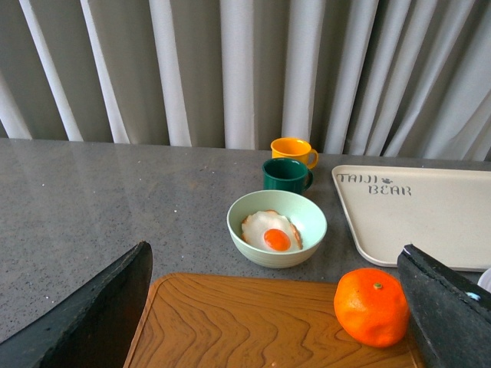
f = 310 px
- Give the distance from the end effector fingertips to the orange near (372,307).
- approximately 223 millimeters
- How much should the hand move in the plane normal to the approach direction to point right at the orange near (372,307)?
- right: 107 millimeters; down: 163 millimeters
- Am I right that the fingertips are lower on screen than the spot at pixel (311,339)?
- no
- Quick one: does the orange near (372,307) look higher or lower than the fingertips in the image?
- lower
